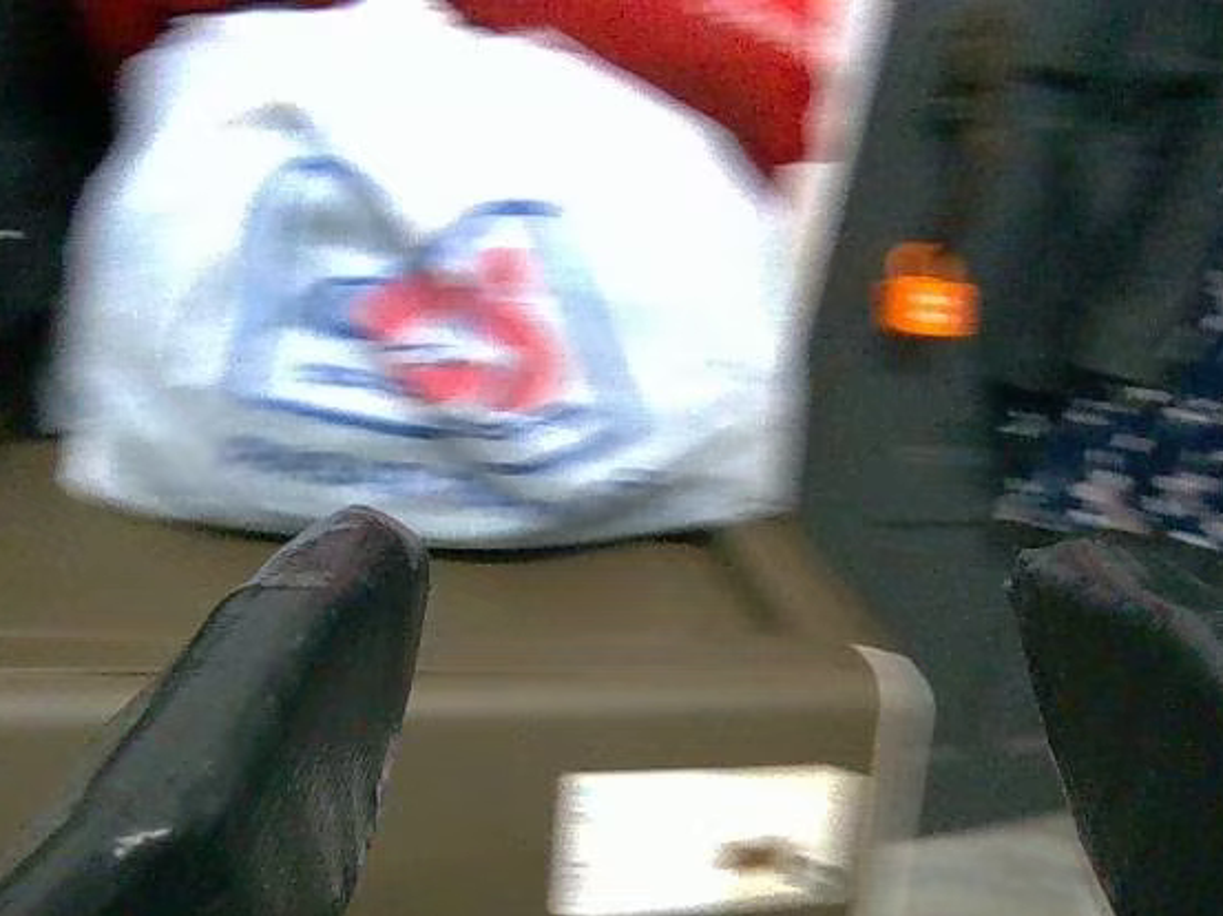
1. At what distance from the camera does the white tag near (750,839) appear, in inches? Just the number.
12.6
